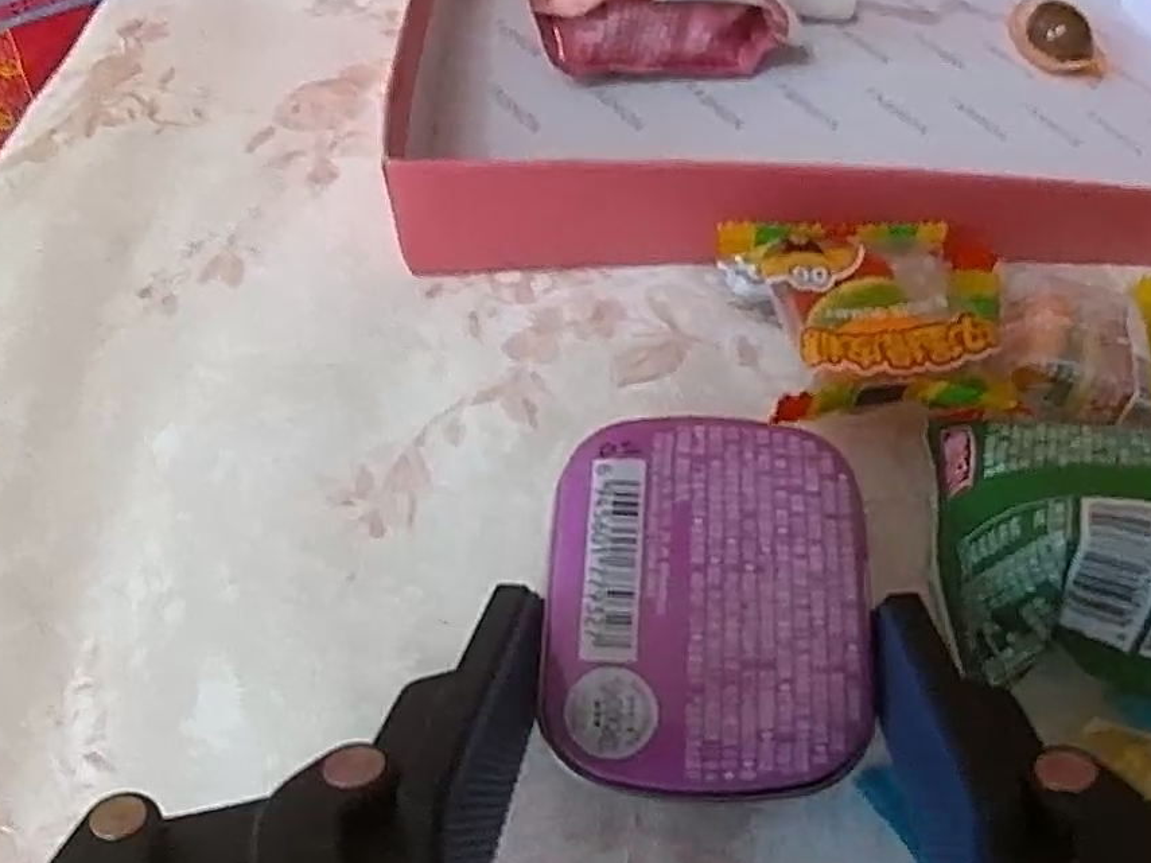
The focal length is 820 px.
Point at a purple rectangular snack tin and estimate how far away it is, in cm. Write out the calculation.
Position in the image: (708, 593)
Edge pixels: (547, 607), (866, 607)
Size in the image = 866 − 547 = 319 px
Physical size ≈ 4.5 cm
Depth = focal length × physical size / size in the image = 820 × 4.5 / 319 = 11.6 cm
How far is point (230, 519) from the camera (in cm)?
13.6
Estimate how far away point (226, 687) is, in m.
0.119
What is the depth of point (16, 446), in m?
0.135
